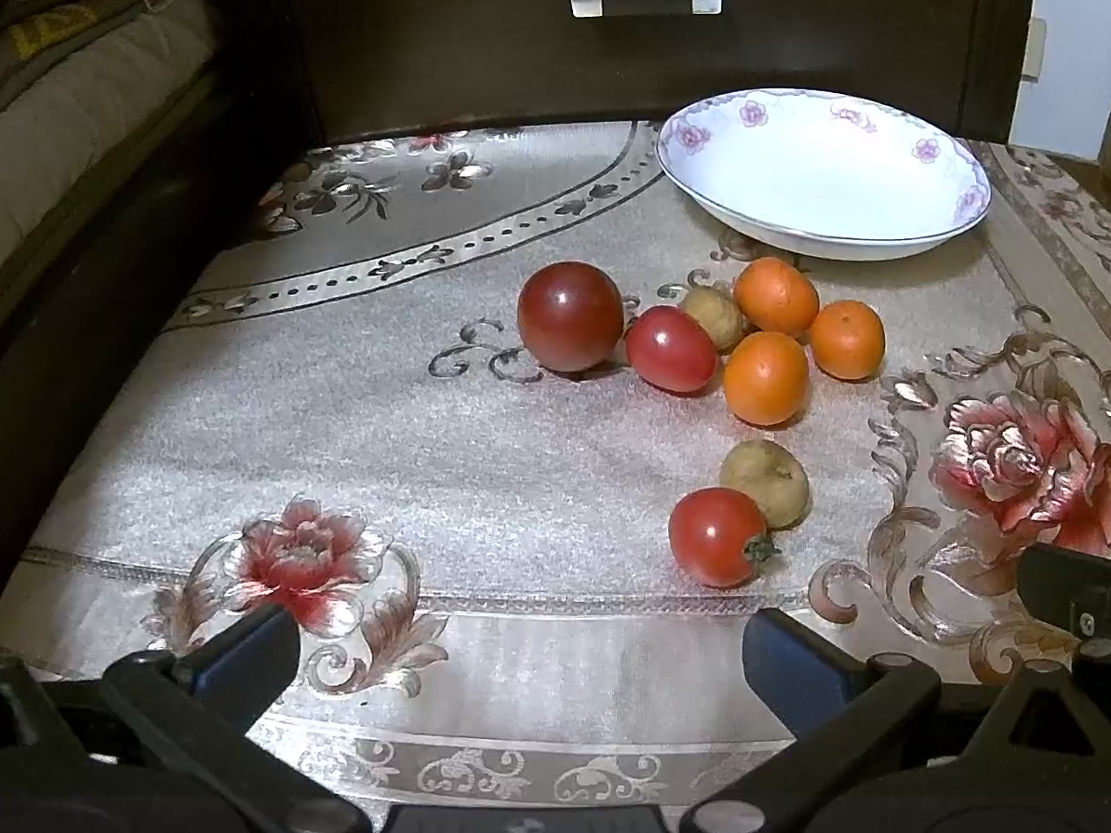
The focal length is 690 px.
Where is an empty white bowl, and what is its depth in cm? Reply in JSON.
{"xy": [825, 174], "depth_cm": 34.3}
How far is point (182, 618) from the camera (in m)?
0.204
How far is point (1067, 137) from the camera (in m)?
0.672
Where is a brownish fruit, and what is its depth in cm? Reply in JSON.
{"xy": [711, 315], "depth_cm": 25.4}
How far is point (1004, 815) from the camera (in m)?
0.050
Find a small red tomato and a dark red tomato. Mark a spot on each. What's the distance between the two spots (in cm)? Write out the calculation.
Small red tomato: at (669, 348), depth ≈ 24.3 cm
Dark red tomato: at (571, 315), depth ≈ 24.4 cm
Gap in the image plane ≈ 3.7 cm
Depth gap = 24.4 - 24.3 = 0.1 cm
Total distance = sqrt(gap in the image plane^2 + depth gap^2) = sqrt(3.7^2 + 0.1^2) = 3.7 cm
